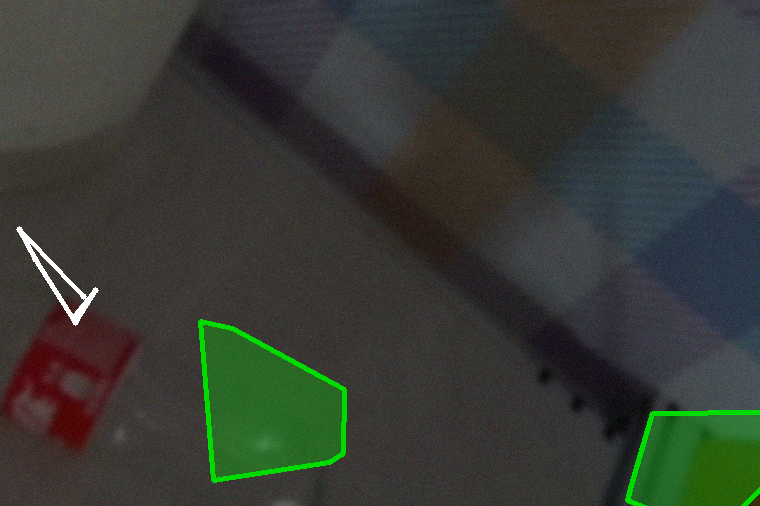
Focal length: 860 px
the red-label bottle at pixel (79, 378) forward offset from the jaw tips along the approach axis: 0.250 meters
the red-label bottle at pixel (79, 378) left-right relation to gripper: left
